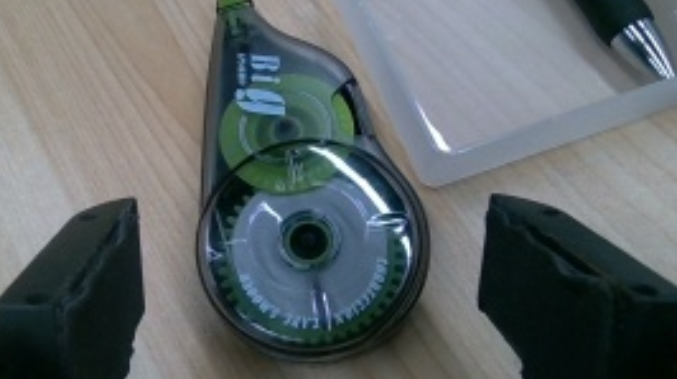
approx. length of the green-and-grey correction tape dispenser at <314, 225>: 7cm
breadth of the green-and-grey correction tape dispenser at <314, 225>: 4cm
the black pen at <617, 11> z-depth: 13cm
